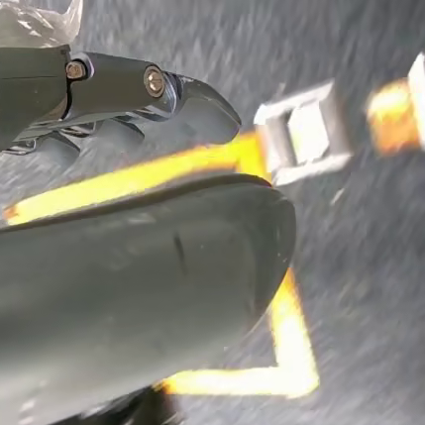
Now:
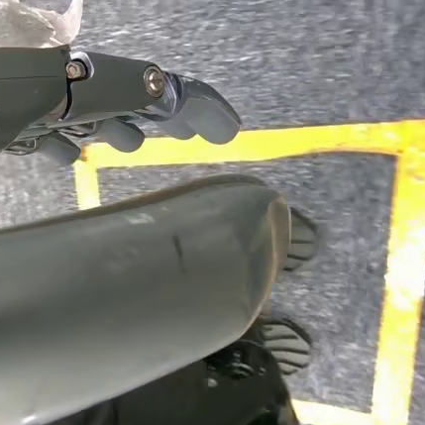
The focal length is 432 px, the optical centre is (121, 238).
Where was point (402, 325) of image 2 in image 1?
[284, 290]
